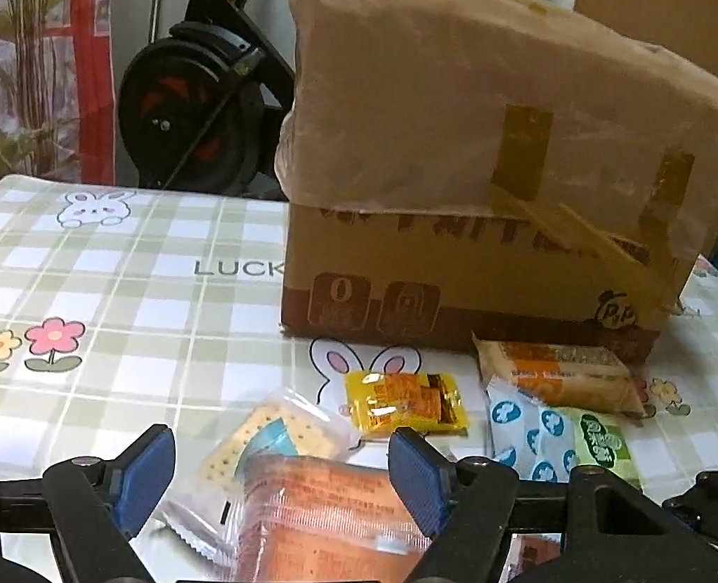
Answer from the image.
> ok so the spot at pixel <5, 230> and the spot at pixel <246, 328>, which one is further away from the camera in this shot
spot at pixel <5, 230>
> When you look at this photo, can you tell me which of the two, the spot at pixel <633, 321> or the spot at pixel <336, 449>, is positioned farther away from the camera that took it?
spot at pixel <633, 321>
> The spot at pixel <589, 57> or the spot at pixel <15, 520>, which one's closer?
spot at pixel <15, 520>
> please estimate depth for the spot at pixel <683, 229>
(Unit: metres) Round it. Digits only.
0.31
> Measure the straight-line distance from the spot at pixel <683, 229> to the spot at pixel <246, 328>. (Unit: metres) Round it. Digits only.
0.31
